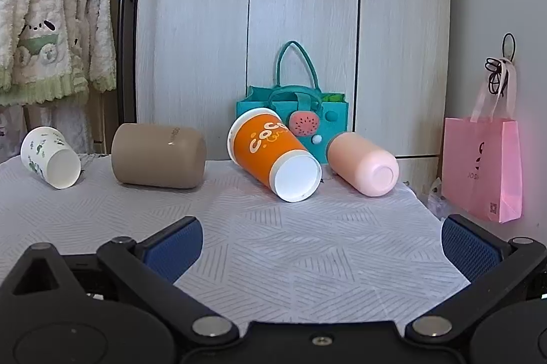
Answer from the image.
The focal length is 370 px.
**Which way, right or left in the camera view, would the white paper cup at <45, 153> need to slide to close the horizontal gap with the orange cup at <262, 144>?**
Right

**Suppose the brown cup at <148, 155> stays put and the orange cup at <262, 144> gets nudged toward it. Seen from the camera, does the orange cup at <262, 144> slide left or right?**
Left

**Suppose the white paper cup at <45, 153> was accidentally set down in the brown cup at <148, 155>'s spot. To return it, should it go left or right in this view?**
Left

